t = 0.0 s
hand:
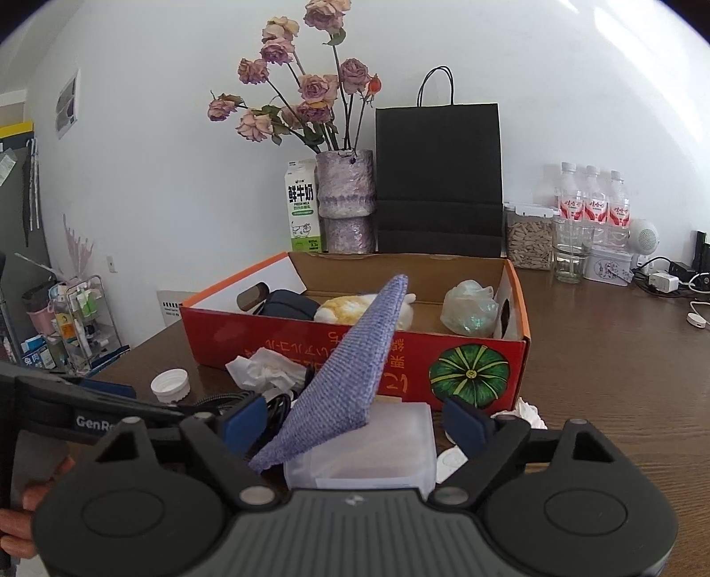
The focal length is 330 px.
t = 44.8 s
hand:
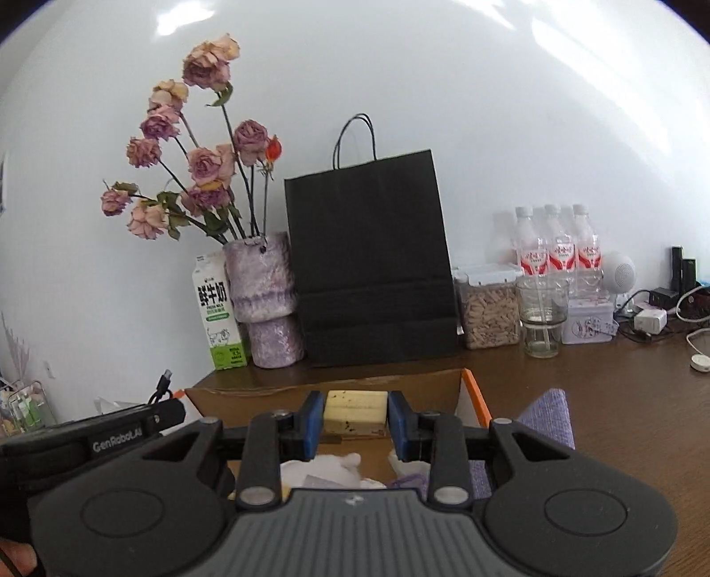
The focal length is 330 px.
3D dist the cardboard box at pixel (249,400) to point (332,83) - 23in.
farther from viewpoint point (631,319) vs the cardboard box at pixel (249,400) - Point (631,319).
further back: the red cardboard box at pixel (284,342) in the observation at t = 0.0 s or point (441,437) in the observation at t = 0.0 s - The red cardboard box at pixel (284,342) in the observation at t = 0.0 s.
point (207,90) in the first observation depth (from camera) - 30in.
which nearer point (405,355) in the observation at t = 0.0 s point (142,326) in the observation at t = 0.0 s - Point (405,355) in the observation at t = 0.0 s.
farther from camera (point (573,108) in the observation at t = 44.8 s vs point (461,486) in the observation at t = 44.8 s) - Point (573,108) in the observation at t = 44.8 s.
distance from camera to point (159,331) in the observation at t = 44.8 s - 30in.
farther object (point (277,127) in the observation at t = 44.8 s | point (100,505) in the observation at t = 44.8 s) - Point (277,127) in the observation at t = 44.8 s.
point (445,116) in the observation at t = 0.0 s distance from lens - 21in.
